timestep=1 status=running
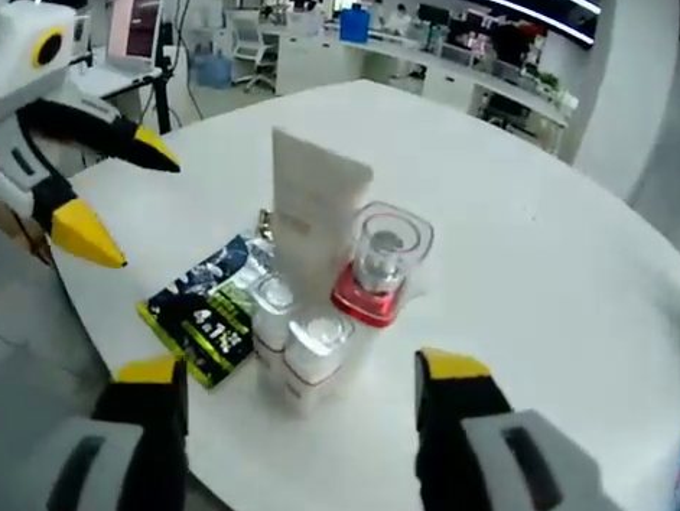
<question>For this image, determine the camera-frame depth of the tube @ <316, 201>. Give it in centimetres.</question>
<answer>Seen from the camera, the tube @ <316, 201> lies at a depth of 15.1 centimetres.</answer>
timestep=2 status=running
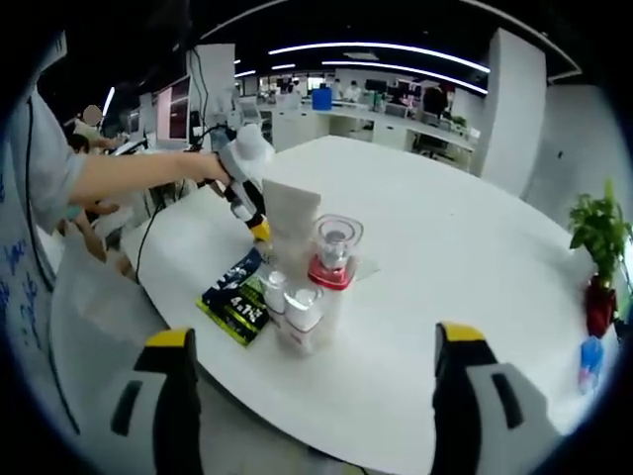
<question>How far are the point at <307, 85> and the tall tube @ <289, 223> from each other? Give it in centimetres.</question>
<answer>Measured in 3D, the distance from the point at <307, 85> to the tall tube @ <289, 223> is 567.8 centimetres.</answer>
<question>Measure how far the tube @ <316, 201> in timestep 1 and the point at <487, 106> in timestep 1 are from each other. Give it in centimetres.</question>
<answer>The segment joining the tube @ <316, 201> in timestep 1 and the point at <487, 106> in timestep 1 has a length of 326.2 centimetres.</answer>
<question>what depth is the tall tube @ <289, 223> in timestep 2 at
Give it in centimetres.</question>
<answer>The range from the camera to the tall tube @ <289, 223> in timestep 2 is 17.7 centimetres.</answer>
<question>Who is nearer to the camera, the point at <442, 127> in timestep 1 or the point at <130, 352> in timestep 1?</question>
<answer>Between the point at <442, 127> in timestep 1 and the point at <130, 352> in timestep 1, the one more in the foreground is the point at <130, 352> in timestep 1.</answer>
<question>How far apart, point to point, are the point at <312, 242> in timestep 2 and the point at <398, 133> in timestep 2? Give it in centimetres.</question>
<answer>distance from the point at <312, 242> in timestep 2 to the point at <398, 133> in timestep 2 is roughly 233.4 centimetres</answer>
